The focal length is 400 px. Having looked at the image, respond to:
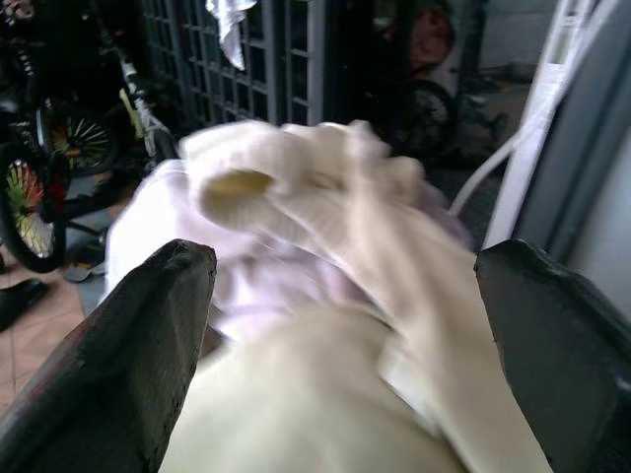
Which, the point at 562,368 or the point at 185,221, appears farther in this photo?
the point at 185,221

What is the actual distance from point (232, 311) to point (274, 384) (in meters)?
0.04

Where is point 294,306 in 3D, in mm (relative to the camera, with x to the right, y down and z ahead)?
(-9, 33, 175)

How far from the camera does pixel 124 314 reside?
0.06 metres

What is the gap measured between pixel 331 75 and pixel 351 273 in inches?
38.44

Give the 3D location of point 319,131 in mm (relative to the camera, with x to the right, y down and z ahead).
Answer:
(3, -57, 225)

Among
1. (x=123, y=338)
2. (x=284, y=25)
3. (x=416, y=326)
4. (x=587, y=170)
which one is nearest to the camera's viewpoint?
(x=123, y=338)

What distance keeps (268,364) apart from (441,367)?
6.8cm

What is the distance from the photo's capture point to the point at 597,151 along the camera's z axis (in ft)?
1.98

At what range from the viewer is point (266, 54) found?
43.76 inches

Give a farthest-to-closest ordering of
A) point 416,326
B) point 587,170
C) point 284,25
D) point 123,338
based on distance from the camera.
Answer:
point 284,25 > point 587,170 > point 416,326 > point 123,338

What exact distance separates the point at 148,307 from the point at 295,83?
3.639 feet

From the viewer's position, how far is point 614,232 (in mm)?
656

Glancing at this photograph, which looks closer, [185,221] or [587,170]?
[185,221]

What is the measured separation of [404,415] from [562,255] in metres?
0.70

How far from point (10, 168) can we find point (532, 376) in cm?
150.9

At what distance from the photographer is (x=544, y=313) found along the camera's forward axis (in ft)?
0.24

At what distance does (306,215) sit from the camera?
0.17 metres

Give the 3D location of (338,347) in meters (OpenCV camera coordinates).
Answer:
(0.010, 0.048, 0.163)

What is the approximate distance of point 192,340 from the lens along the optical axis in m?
0.09

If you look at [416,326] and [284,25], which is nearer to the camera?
[416,326]

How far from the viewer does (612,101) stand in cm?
56.8

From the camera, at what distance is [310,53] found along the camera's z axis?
101.5 cm
